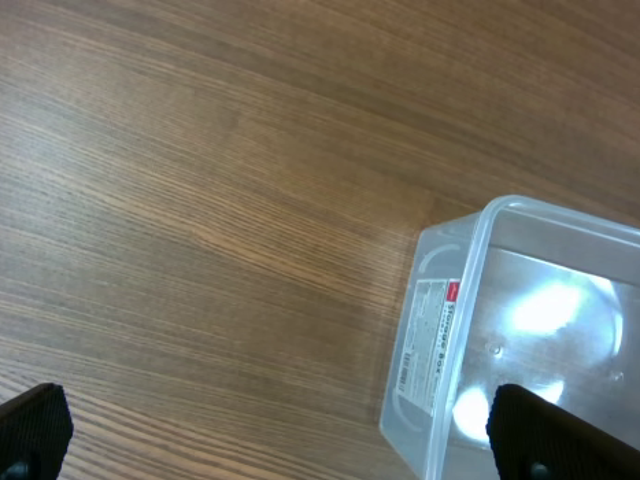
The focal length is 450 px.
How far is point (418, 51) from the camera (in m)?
0.352
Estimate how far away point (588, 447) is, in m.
0.066
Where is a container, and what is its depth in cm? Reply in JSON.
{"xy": [561, 302], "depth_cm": 36.3}
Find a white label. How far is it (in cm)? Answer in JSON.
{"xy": [436, 292], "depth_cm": 27.5}
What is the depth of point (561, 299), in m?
0.363
